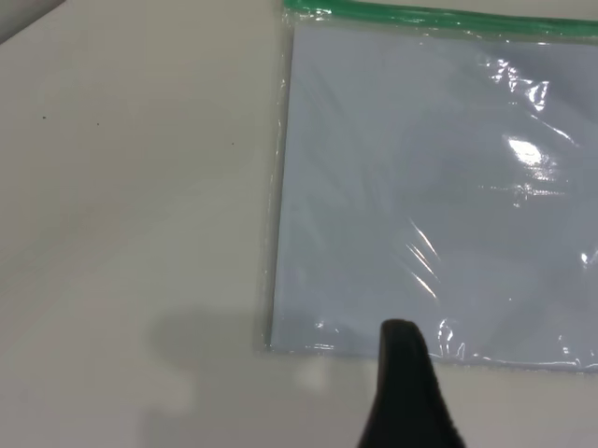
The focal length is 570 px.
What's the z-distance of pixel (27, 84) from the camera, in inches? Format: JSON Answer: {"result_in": 14.5}
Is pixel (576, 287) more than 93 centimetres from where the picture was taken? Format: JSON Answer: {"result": false}
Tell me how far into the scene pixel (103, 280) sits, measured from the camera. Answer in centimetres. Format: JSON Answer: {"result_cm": 34.9}
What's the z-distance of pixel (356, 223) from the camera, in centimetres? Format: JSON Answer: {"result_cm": 36.9}
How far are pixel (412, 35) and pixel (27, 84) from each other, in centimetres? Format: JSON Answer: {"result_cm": 25.6}
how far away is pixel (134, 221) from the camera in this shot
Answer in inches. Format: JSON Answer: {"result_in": 14.1}
